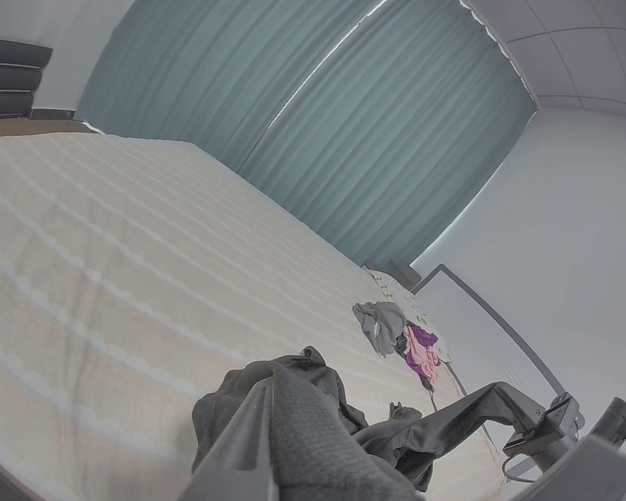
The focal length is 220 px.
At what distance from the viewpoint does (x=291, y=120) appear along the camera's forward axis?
149.2 centimetres

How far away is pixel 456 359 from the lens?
45.07 inches

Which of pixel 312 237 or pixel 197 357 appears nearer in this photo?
pixel 197 357

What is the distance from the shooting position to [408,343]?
0.814 m

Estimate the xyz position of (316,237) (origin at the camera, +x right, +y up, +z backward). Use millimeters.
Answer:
(21, 78, -1354)

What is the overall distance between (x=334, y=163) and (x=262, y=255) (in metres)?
1.276

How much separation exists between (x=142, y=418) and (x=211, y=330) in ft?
0.525

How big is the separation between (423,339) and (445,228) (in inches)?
58.81

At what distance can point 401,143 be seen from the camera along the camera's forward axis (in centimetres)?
162.7

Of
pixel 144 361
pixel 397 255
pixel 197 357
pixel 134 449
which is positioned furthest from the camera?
pixel 397 255

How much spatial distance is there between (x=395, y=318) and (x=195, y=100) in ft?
6.157

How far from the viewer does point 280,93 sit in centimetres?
140.5

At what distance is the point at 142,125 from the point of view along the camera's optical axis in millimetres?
1348

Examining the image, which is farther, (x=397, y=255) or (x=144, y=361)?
(x=397, y=255)

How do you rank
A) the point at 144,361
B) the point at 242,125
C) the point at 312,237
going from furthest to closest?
the point at 242,125 > the point at 312,237 > the point at 144,361

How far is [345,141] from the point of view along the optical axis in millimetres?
1592

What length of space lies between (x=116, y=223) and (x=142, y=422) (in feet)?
1.051

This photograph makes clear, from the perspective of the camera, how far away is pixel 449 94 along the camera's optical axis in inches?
58.19

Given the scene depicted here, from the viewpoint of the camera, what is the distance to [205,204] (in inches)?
23.71

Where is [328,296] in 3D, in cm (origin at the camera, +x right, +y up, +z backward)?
(5.2, -14.9, -72.0)

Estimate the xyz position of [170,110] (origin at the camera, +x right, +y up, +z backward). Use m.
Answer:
(-1.052, 1.112, -1.344)

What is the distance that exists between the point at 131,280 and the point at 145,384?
0.151m

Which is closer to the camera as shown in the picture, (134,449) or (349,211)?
(134,449)
